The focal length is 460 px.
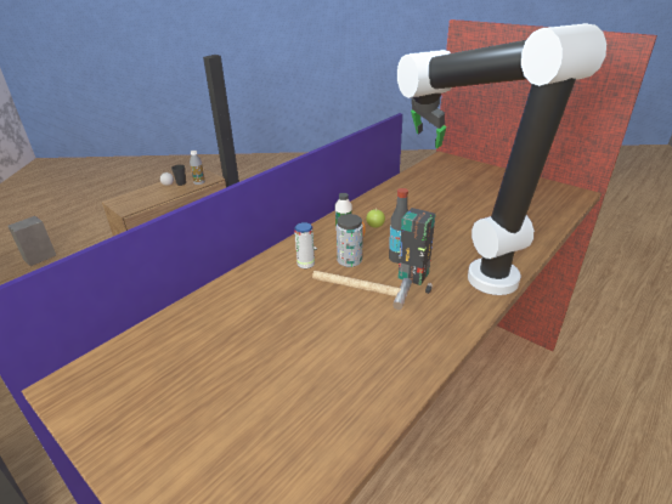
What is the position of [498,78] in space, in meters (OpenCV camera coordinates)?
(0.365, -0.390, 1.035)

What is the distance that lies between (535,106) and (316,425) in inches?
31.87

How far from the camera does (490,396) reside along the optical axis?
2019 mm

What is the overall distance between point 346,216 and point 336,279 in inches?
7.49

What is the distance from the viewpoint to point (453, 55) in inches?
43.77

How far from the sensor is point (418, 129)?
4.748 ft

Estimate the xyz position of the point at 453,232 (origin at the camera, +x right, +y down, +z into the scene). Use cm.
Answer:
(39.3, -6.5, 155.2)

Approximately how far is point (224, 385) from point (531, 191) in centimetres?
84.6

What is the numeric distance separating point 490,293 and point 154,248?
99.7cm

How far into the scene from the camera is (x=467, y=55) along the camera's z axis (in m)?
1.07

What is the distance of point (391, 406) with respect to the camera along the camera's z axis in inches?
38.60

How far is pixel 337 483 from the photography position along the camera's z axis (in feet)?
2.77

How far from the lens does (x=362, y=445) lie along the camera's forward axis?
907 millimetres

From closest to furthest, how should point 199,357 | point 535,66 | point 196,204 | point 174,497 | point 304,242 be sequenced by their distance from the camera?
point 174,497 → point 535,66 → point 199,357 → point 304,242 → point 196,204

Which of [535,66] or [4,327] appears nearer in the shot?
[535,66]

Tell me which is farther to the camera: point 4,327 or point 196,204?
point 196,204

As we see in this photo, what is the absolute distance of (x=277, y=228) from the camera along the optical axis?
71.66 inches

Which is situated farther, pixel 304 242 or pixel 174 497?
pixel 304 242

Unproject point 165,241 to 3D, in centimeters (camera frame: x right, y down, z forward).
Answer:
(-53.1, -3.4, 144.2)

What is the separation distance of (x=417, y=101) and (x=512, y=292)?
0.58 m

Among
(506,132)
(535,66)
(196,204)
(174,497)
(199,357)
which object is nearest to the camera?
(174,497)

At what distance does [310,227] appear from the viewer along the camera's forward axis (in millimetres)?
1335

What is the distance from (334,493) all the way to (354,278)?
23.62 inches
